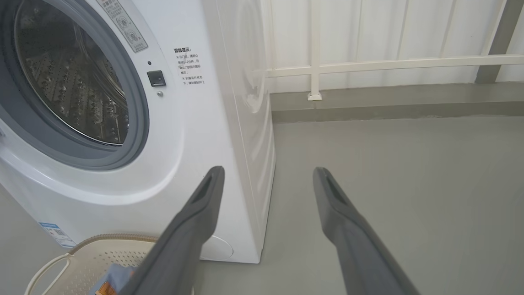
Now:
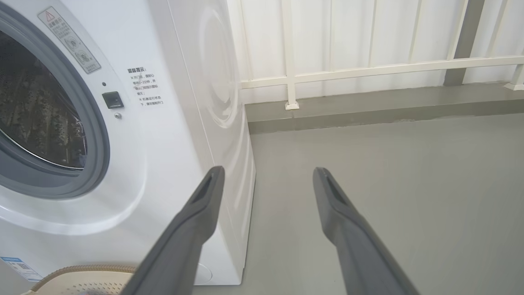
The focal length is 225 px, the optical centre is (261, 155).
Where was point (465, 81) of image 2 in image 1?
[499, 79]
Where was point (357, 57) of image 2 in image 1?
[385, 49]
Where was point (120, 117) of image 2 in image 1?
[162, 95]
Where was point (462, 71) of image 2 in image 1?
[496, 68]
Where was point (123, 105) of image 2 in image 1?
[166, 83]
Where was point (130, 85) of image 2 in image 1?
[175, 65]
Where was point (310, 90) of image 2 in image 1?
[334, 81]
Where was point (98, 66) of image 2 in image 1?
[145, 46]
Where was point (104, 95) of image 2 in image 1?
[148, 73]
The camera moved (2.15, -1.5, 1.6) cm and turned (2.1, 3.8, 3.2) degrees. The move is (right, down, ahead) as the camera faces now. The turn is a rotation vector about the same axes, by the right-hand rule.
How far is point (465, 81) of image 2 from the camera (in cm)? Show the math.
Same point in image 1: (499, 79)
Lens distortion: too large to triangulate
Depth ≈ 118.4 cm
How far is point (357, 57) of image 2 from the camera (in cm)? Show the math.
Same point in image 1: (385, 49)
Lens distortion: small
With the camera's turn undone = (385, 49) rotated by (-2.1, -3.8, -3.2) degrees = (359, 56)
Shift in x = 359 - 357 = 2 px, too small to triangulate
Depth ≈ 110.6 cm
